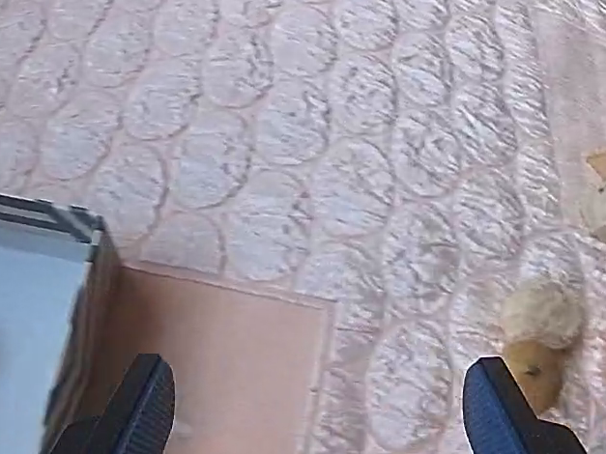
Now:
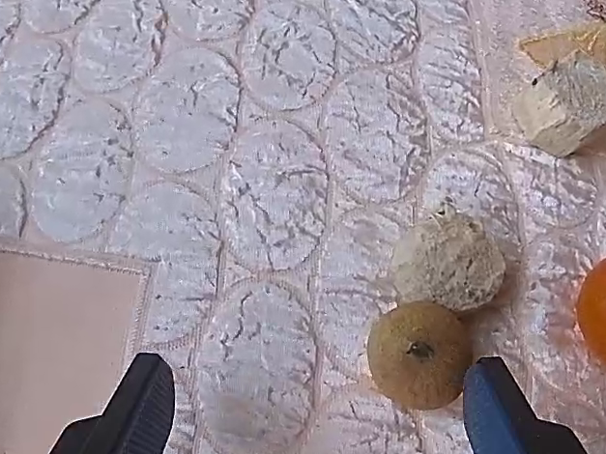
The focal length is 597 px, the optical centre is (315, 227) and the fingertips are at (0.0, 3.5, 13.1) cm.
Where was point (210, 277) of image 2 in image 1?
[376, 316]
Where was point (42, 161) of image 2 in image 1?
[235, 215]
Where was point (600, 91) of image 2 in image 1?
out of view
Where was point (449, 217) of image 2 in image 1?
[546, 284]
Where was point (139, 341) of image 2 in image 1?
[325, 360]
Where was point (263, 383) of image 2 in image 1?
[415, 395]
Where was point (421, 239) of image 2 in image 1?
[529, 297]
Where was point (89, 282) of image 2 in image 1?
[282, 314]
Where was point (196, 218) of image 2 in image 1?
[364, 272]
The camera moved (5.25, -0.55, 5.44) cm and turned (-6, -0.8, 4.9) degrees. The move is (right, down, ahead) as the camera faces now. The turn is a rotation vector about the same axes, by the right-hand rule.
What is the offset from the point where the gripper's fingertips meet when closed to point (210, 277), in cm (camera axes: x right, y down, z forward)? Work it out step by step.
Same point in image 1: (376, 316)
Lens distortion: small
Without the rotation = (376, 316) rotated by (6, 0.8, -4.9) degrees = (388, 247)
Disparity in x = 388 − 210 = 178 px
Pixels from centre = 388 − 315 = 73 px
Depth = (focal length × move right − pixels from centre × move ahead) ÷ disparity = (597 × 5.25 − 73 × 5.44) ÷ 178 = (3134.25 − 397.12) ÷ 178 = 2737.13 ÷ 178 = 15.4 cm
Right of the camera = (x − centre x) × depth ÷ focal length = (210 − 315) × 15.4 ÷ 597 = -2.7 cm
Down from the camera = (y − centre y) × depth ÷ focal length = (277 − 227) × 15.4 ÷ 597 = 1.3 cm
From the fingertips = (right, down, depth) − fingertips = (-2.7, 1.3, 15.4) − (0.0, 3.5, 13.1) = (-2.7, -2.2, 2.3) cm
Between the fingers? no
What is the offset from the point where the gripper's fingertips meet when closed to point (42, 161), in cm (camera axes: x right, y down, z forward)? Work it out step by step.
Same point in image 1: (235, 215)
Lens distortion: too large to triangulate
Depth by eye ≈ 16.0 cm
Right of the camera ≈ -8.0 cm
Down from the camera ≈ -1.9 cm
From the fingertips = (right, down, depth) − fingertips = (-8.0, -1.9, 16.0) − (0.0, 3.5, 13.1) = (-8.0, -5.4, 2.9) cm
Between the fingers? no
